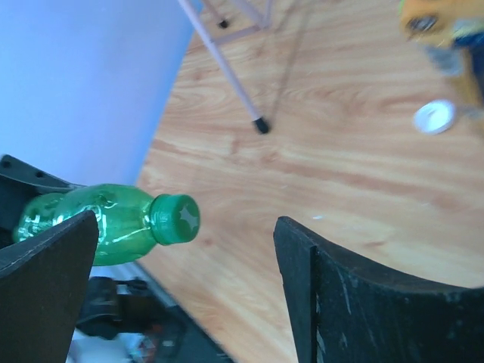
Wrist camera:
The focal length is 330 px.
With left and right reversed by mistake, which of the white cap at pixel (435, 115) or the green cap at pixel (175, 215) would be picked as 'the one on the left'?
The white cap.
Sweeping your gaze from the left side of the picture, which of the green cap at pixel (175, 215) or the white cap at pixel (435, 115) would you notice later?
The white cap.
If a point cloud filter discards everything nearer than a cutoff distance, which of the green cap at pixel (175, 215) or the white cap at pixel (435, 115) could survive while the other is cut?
The white cap.
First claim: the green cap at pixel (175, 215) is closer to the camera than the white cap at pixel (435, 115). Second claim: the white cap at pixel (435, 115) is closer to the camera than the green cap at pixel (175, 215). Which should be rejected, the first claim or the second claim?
The second claim.
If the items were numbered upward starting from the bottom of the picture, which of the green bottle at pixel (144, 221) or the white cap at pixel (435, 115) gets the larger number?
The white cap.
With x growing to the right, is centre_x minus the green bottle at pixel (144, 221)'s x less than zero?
No.
